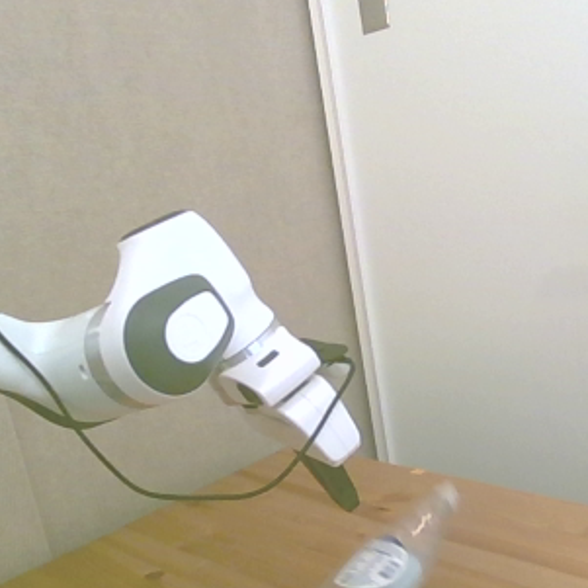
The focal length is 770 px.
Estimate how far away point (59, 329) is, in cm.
64.6
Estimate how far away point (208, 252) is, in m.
0.659
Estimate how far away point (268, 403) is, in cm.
65.5
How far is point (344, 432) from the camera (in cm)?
67.9
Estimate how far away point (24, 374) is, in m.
0.623
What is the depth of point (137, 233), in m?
0.640
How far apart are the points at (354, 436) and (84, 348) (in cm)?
23.5
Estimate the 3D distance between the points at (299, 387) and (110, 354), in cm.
16.2
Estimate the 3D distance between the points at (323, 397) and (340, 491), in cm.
15.2
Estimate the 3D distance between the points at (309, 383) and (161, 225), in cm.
18.2
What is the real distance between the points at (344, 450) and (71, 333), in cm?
24.7
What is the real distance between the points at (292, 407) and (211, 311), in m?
0.106
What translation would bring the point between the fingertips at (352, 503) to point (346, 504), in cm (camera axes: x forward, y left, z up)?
-1.3, 0.5, 0.0
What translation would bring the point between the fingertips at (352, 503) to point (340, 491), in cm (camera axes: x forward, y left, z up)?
-2.3, 1.0, 1.6
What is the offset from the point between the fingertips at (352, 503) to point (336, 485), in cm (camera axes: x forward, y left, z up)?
-2.8, 1.4, 2.3
